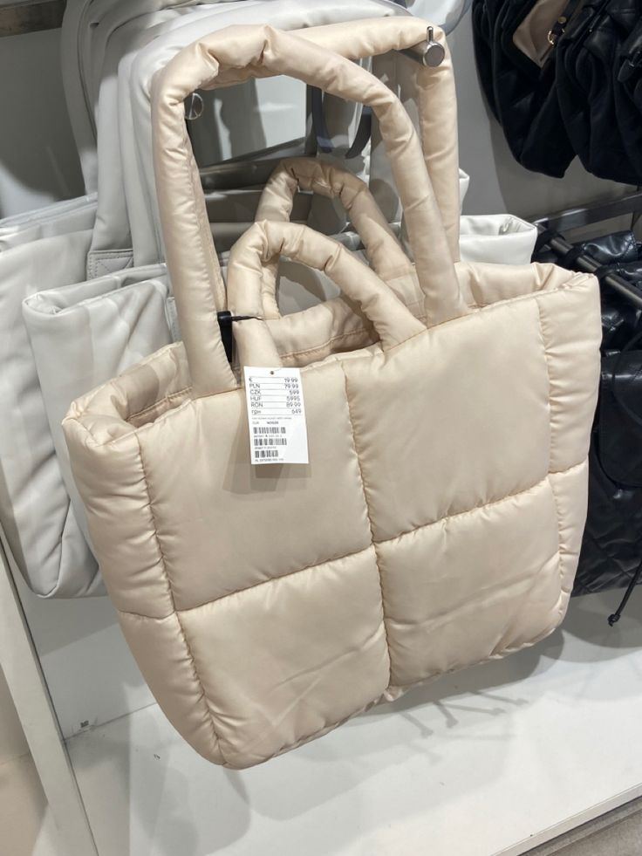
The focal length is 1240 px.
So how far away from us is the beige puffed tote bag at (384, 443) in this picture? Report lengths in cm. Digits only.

101.0

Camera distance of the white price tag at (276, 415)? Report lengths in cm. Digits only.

95.6

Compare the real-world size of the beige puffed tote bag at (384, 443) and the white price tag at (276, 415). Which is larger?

beige puffed tote bag

